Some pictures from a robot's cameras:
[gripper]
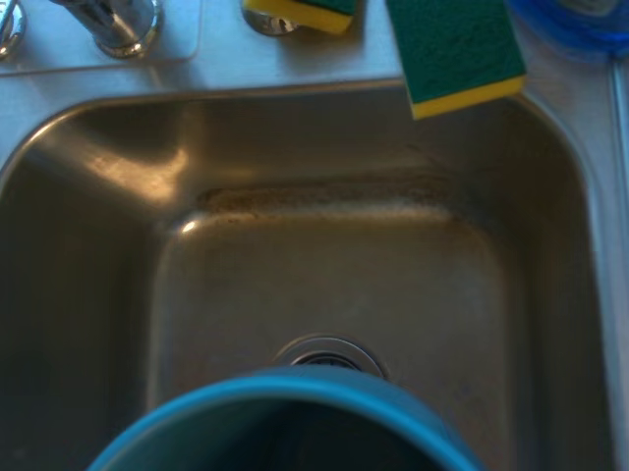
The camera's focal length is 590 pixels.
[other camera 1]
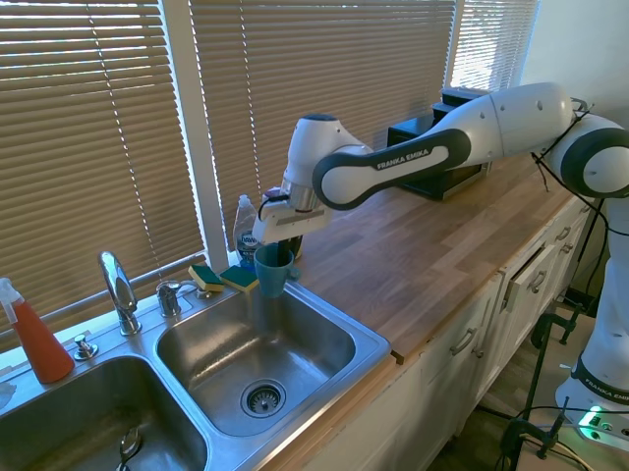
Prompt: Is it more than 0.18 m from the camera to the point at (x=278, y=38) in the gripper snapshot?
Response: yes

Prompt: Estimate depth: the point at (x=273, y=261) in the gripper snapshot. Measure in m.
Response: 0.499

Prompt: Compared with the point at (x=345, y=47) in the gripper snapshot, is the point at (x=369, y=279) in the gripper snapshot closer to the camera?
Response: no

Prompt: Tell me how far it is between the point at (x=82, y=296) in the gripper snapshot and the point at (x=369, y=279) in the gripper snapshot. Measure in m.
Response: 0.221

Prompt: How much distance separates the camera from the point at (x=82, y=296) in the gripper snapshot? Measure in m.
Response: 0.443

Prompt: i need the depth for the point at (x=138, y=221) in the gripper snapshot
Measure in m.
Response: 0.497

